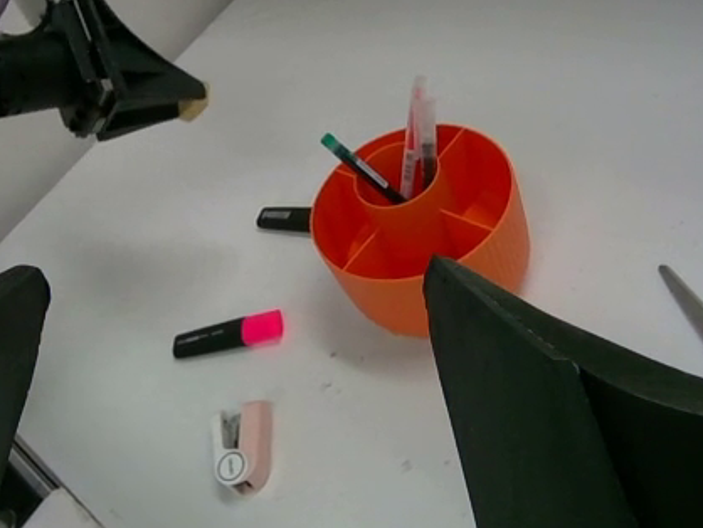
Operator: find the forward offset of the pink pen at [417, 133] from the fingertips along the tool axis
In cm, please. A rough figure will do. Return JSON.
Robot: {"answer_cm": 24}
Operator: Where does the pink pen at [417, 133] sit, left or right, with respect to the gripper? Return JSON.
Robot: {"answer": "right"}
